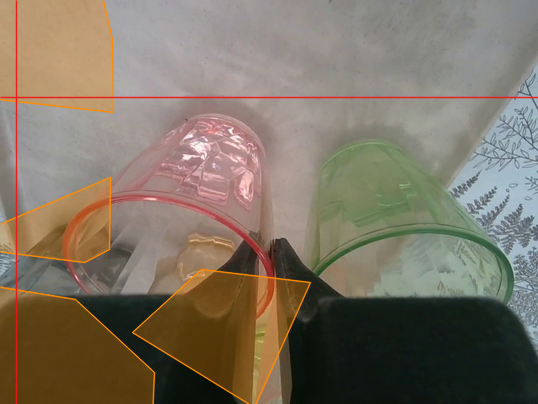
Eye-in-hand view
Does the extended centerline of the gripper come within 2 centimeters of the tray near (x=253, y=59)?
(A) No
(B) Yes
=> A
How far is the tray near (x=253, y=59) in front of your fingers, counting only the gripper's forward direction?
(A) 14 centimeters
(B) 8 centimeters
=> B
